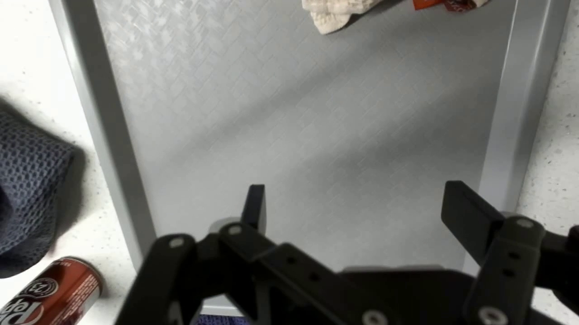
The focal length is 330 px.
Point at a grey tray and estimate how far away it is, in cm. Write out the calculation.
Location: (307, 113)
Edge pixels: (92, 135), (533, 135)
Apparent span = 533 − 92 = 441 px
Actual span ≈ 30.3 cm
Distance = focal length × actual span ÷ apparent span = 330 × 30.3 ÷ 441 = 22.7 cm
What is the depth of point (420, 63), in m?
0.213
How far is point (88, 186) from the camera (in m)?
0.288
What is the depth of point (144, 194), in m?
0.280
